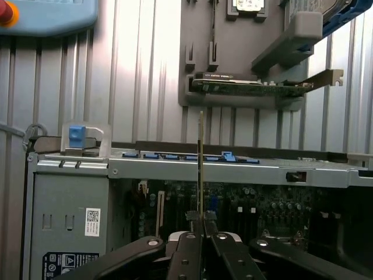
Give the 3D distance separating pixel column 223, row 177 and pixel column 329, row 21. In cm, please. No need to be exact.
23 cm

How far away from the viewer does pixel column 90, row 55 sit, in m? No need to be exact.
0.36 m

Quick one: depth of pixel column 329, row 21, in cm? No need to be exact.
26 cm

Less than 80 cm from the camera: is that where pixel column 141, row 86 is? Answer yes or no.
yes

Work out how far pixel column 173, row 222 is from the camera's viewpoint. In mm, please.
354 mm

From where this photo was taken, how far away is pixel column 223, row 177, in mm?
208 mm

